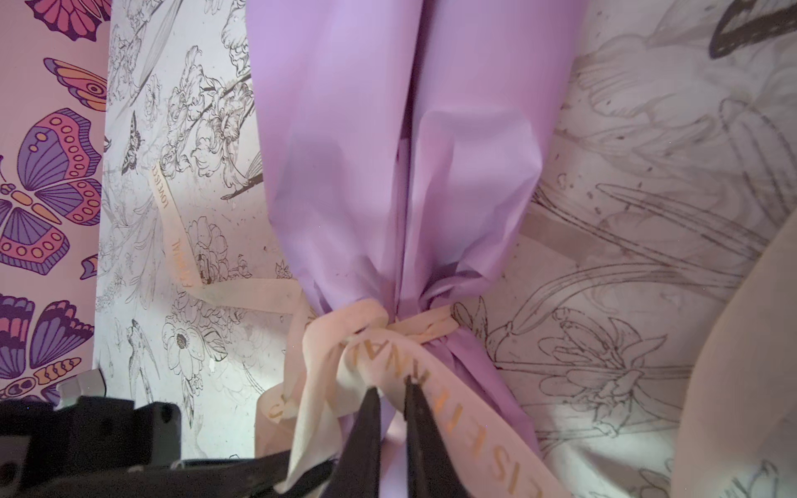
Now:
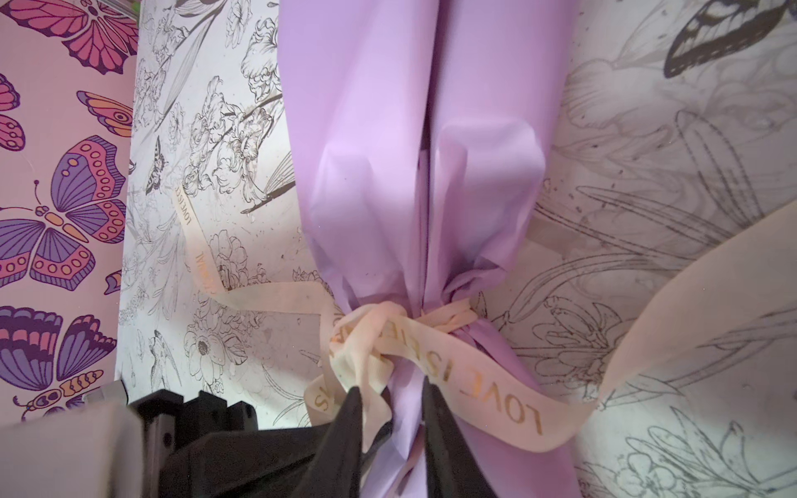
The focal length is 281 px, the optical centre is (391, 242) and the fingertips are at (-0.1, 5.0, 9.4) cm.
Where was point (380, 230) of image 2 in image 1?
[353, 228]
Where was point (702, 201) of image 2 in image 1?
[746, 207]
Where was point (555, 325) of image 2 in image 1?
[564, 340]
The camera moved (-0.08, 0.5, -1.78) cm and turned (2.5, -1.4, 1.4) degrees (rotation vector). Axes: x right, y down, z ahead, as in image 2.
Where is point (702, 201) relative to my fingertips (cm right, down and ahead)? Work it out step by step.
Match in image 1: (746, 207)
Lens distortion: small
With the camera's turn undone = (746, 207) rotated by (-2.5, 1.4, -1.4) degrees = (762, 210)
Shift in x = 762 - 702 = 60 px
Pixels from centre = 762 - 391 = 371 px
Depth = (focal length * move right - pixels from centre * move ahead) / shift = (281 * (-0.08) - 371 * (-1.78)) / 60 = (-22.48 - (-660.38)) / 60 = 637.9 / 60 = 10.6 cm
Right of the camera ≈ 11.8 cm
Down from the camera ≈ -1.4 cm
From the fingertips = (right, down, depth) - fingertips = (11.8, -1.4, 10.6) - (-0.1, 5.0, 9.4) = (11.9, -6.4, 1.2) cm
Between the fingers? no
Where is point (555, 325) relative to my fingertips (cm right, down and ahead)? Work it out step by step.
Match in image 1: (564, 340)
Lens distortion: small
With the camera's turn undone = (564, 340) rotated by (-2.5, 1.4, -1.4) degrees = (579, 351)
Shift in y = 351 - 325 = 26 px
Pixels from centre = 351 - 242 = 109 px
Depth = (focal length * move down - pixels from centre * move ahead) / shift = (281 * 0.5 - 109 * (-1.78)) / 26 = (140.5 - (-194.02)) / 26 = 334.52 / 26 = 12.9 cm
Right of the camera ≈ 7.6 cm
Down from the camera ≈ 3.5 cm
From the fingertips = (right, down, depth) - fingertips = (7.6, 3.5, 12.9) - (-0.1, 5.0, 9.4) = (7.7, -1.5, 3.5) cm
Between the fingers? no
